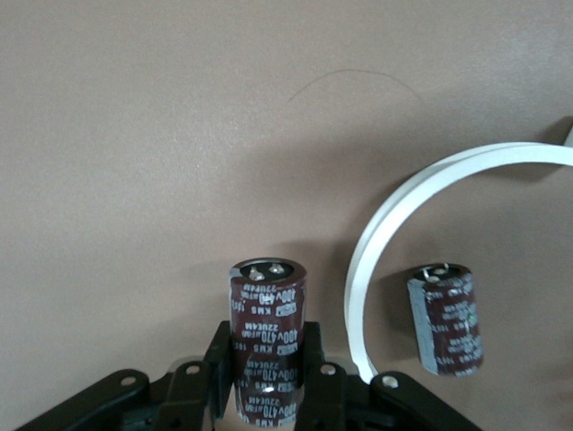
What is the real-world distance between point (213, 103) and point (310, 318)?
0.405 ft

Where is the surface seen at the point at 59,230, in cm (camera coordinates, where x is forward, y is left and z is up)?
(19.6, 12.4, -0.8)

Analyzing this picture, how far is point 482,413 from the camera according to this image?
7.66 inches

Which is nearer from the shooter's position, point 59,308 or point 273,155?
point 273,155

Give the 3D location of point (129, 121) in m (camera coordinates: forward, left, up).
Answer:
(0.184, 0.081, 0.048)

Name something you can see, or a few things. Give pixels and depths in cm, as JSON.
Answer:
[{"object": "dark maroon cylindrical capacitor", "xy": [265, 350], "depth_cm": 12.9}]

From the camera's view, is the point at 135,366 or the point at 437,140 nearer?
the point at 437,140

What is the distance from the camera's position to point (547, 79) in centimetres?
16.7

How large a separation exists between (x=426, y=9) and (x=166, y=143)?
0.142 m

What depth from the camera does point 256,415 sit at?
0.135 metres

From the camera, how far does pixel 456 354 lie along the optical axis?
0.160 meters

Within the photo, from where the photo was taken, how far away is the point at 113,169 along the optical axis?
0.619ft

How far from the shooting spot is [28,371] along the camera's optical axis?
0.210m

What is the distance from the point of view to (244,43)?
0.175 m

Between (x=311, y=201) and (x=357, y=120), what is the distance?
0.046 metres

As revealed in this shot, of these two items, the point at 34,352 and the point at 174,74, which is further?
the point at 34,352

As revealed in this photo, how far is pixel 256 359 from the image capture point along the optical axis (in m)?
0.130

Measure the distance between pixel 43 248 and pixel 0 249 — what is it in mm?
25
